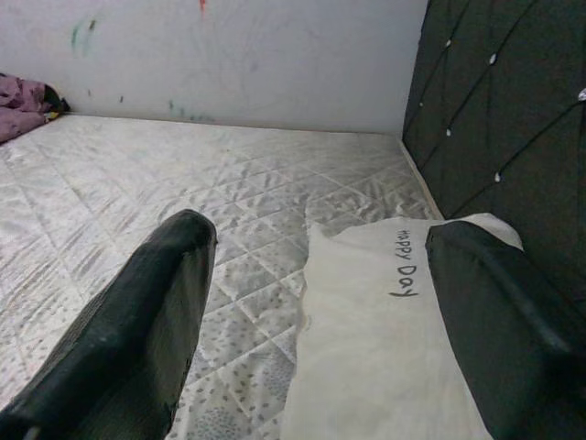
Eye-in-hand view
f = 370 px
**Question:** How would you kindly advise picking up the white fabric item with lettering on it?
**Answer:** Please grip a fold of the soft fabric gently and lift slowly so it doesn't snag or slip.

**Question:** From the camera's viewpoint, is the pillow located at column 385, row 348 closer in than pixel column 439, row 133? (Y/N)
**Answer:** Y

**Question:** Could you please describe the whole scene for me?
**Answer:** The view shows a bed with a pale, quilted, patterned surface, next to a dark padded panel with shiny studs and a light wall with coloured marks. A white fabric item with "Happy Day" written on it lies between the two dark gripper fingers. A bundle of purplish fabric sits at the far left.

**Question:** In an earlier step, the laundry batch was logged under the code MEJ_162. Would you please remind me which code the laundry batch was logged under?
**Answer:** MEJ_162

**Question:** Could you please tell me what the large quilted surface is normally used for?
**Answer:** Sleeping or resting on

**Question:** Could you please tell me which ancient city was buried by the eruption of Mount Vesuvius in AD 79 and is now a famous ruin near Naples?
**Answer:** Pompeii

